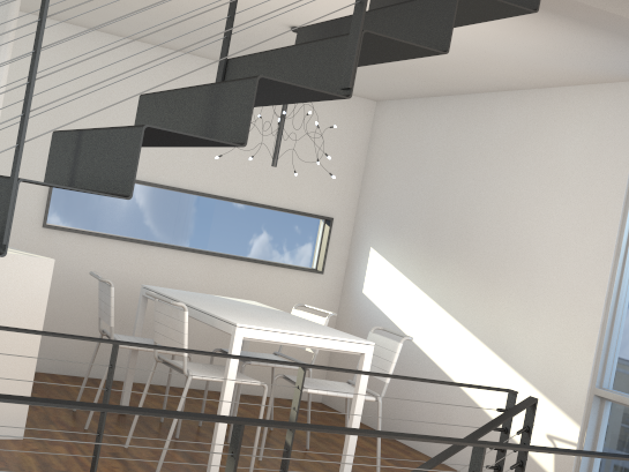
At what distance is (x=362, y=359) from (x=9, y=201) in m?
2.81

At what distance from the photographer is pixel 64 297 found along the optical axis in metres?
6.46

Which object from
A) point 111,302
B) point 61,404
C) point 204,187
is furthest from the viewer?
point 204,187

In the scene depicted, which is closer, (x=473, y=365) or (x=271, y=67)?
(x=271, y=67)

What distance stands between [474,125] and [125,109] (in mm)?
2212

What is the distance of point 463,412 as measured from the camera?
590 centimetres

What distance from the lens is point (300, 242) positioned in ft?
23.9

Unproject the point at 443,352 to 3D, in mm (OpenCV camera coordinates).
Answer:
(771, 698, 6159)

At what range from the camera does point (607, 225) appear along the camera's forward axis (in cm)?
513

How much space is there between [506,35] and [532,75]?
2.84 ft

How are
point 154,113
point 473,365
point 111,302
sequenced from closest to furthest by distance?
1. point 154,113
2. point 111,302
3. point 473,365

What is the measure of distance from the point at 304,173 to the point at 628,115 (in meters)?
2.60

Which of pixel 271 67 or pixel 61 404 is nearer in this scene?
pixel 61 404

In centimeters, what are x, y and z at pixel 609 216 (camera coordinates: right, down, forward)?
(145, -10, 513)

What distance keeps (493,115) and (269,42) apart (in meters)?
1.40

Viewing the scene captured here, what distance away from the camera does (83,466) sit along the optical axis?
437cm

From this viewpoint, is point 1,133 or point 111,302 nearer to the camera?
point 111,302

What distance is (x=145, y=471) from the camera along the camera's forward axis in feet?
14.8

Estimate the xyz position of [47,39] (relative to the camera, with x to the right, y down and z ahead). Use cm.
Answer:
(-166, -122, 629)

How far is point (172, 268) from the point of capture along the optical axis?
678 cm

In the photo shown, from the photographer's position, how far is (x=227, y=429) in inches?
227

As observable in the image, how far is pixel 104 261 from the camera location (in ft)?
21.5

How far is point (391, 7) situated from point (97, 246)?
4077 mm
